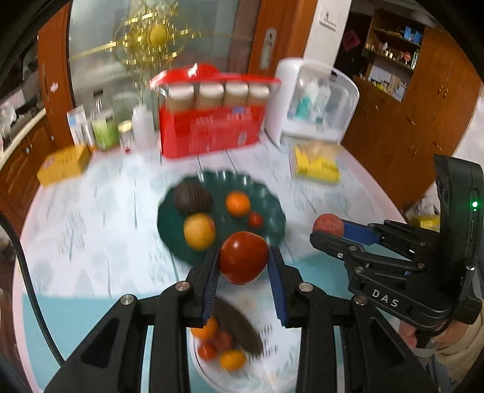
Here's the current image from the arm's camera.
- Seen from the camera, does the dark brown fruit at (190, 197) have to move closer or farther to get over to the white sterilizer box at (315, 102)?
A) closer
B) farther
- B) farther
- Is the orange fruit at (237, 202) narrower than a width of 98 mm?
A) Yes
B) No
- A) Yes
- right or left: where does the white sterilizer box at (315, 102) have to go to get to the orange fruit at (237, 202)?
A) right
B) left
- B) left
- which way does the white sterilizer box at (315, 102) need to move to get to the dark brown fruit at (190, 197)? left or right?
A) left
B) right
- A) left
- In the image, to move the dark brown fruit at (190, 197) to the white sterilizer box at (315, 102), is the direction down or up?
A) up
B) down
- A) up
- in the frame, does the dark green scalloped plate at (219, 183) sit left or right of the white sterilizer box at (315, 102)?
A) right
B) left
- B) left
